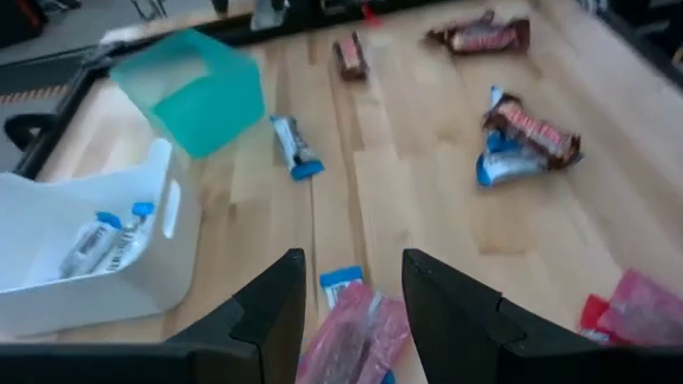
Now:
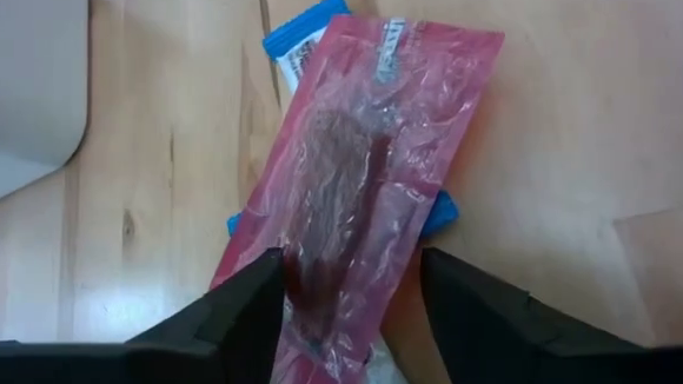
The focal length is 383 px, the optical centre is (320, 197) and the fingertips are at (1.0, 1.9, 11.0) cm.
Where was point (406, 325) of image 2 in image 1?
out of view
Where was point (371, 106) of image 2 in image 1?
[365, 326]
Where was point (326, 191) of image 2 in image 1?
[340, 359]
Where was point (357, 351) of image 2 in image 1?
out of view
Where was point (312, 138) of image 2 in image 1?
[336, 333]
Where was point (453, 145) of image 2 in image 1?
[396, 350]
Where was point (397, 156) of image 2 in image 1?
[373, 350]
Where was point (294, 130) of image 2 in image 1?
[329, 327]
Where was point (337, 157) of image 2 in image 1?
[347, 345]
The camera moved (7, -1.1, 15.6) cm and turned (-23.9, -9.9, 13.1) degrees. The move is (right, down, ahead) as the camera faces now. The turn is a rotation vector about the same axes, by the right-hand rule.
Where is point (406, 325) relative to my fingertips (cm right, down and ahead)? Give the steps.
In image 1: out of view, so can't triangulate
Depth by eye ≈ 10.9 cm
Right of the camera = (x − centre x) × depth ÷ focal length = (406 − 320) × 10.9 ÷ 383 = 2.4 cm
Down from the camera = (y − centre y) × depth ÷ focal length = (325 − 197) × 10.9 ÷ 383 = 3.6 cm
From the fingertips = (right, down, depth) − fingertips = (2.4, 3.6, 10.9) − (1.0, 1.9, 11.0) = (1.4, 1.7, -0.1) cm
Between the fingers? maybe
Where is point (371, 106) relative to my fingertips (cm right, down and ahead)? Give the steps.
In image 1: (365, 326)
Lens distortion: small
With the camera's turn undone = (365, 326) rotated by (23.9, 9.9, -13.1) degrees = (441, 143)
Parallax in x = 441 − 371 = 70 px
Pixels from centre = 441 − 320 = 121 px
Depth = (focal length × move right − pixels from centre × move ahead) ÷ parallax = (383 × 7 − 121 × 15.6) ÷ 70 = (2681 − 1887.6) ÷ 70 = 793.4 ÷ 70 = 11.3 cm
Right of the camera = (x − centre x) × depth ÷ focal length = (371 − 320) × 11.3 ÷ 383 = 1.5 cm
Down from the camera = (y − centre y) × depth ÷ focal length = (106 − 197) × 11.3 ÷ 383 = -2.7 cm
From the fingertips = (right, down, depth) − fingertips = (1.5, -2.7, 11.3) − (1.0, 1.9, 11.0) = (0.5, -4.6, 0.3) cm
Between the fingers? no
